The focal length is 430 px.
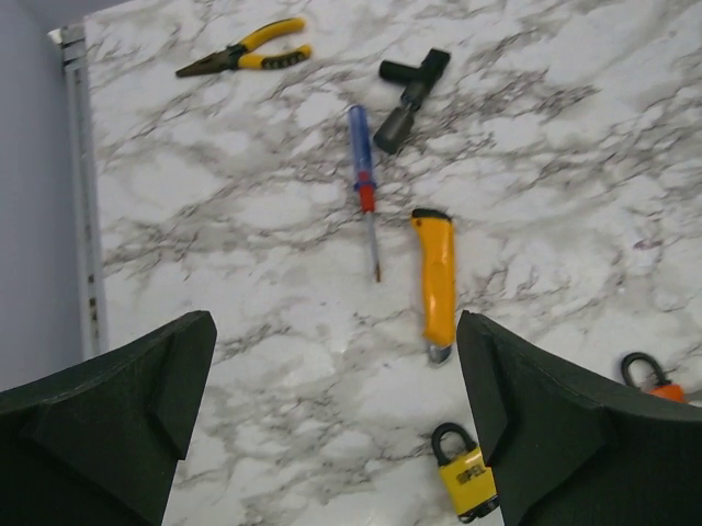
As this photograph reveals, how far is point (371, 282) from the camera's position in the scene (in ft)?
1.348

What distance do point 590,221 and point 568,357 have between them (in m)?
0.130

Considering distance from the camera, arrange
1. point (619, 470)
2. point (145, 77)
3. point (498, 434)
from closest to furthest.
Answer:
point (619, 470), point (498, 434), point (145, 77)

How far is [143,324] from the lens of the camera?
42.7 centimetres

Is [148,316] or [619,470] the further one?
[148,316]

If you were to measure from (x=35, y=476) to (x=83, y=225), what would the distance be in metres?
0.496

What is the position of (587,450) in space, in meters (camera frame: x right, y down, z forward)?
(0.038, 0.030, 0.070)

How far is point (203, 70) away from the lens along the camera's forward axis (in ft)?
1.650

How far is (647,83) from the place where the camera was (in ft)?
1.424

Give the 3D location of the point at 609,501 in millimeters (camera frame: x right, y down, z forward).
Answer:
(39, 36, 66)

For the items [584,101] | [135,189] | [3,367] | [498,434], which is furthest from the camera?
[135,189]

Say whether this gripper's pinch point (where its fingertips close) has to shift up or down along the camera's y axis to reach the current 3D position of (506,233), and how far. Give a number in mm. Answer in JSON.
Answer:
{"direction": "up", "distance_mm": 52}

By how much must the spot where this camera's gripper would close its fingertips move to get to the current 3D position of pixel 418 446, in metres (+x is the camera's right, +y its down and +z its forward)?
(0.061, 0.133, 0.216)

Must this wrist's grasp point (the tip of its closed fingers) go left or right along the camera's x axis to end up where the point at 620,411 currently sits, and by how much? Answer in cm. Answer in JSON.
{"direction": "right", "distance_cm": 4.7}

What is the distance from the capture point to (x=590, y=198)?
1.337ft

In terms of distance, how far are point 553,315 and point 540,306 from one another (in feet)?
0.044

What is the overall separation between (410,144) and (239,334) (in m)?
0.259

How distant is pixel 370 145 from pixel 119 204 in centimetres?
28.3

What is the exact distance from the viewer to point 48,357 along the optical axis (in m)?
0.418

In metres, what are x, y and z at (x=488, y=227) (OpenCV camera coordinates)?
(0.128, -0.039, 0.412)

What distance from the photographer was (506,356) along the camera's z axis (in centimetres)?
10.6

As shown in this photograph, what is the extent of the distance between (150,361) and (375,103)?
42.2cm

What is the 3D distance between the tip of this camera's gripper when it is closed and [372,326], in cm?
25.3

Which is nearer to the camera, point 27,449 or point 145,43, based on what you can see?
point 27,449

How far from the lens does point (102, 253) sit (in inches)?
17.97

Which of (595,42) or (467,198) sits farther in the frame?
(595,42)

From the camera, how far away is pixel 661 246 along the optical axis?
15.24 inches
